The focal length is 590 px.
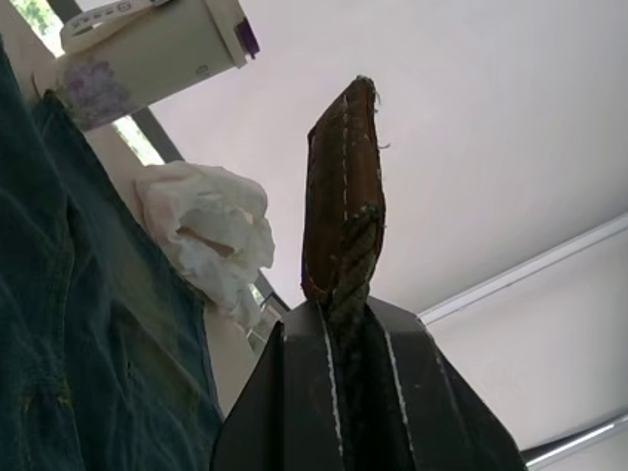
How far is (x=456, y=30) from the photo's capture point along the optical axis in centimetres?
101.2

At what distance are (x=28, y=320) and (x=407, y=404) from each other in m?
0.270

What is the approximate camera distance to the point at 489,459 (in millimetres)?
63

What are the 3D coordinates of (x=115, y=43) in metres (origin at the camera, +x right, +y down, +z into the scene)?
(-0.165, -0.159, 0.487)

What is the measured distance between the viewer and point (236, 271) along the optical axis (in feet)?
2.286

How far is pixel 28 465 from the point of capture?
22.8cm

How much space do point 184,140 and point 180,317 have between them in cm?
44.0

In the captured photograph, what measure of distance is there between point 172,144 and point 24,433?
718mm

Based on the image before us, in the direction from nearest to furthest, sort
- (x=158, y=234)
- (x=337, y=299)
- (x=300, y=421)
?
(x=300, y=421), (x=337, y=299), (x=158, y=234)

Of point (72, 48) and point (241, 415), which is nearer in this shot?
point (241, 415)

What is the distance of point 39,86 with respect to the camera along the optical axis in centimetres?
47.2

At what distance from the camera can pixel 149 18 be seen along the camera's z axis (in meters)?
0.489

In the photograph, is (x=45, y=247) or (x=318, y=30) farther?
(x=318, y=30)

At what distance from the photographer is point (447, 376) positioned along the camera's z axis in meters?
0.072

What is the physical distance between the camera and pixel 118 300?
16.25 inches

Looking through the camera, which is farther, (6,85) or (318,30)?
(318,30)

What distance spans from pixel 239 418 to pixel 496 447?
0.030 m

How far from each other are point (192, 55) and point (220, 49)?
0.025 m

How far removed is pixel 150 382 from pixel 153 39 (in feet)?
0.922

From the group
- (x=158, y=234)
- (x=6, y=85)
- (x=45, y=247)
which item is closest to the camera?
(x=45, y=247)

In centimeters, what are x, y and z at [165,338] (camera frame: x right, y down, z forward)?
(-12.7, 8.7, 48.6)

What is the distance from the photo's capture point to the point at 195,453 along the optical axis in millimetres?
422

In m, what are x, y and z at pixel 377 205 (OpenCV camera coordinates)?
(0.009, -0.004, 0.087)
